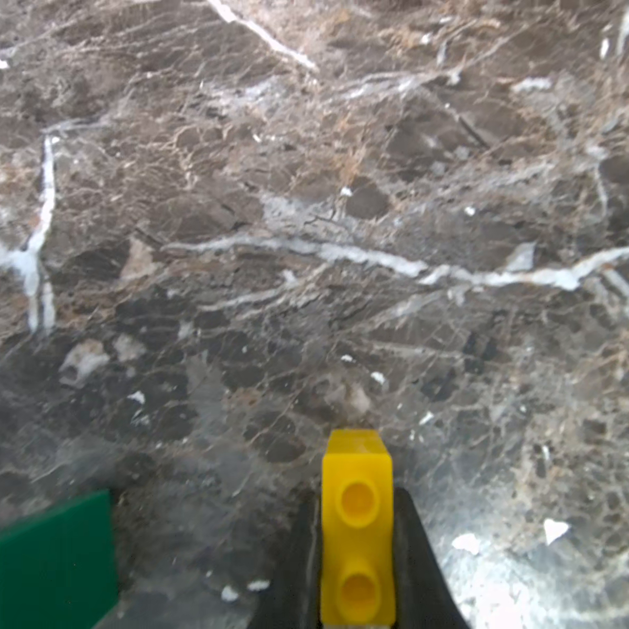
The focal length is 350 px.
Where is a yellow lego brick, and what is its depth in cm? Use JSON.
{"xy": [355, 586], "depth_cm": 6.8}
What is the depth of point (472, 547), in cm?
11.0
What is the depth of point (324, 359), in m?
0.121
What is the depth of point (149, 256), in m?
0.127
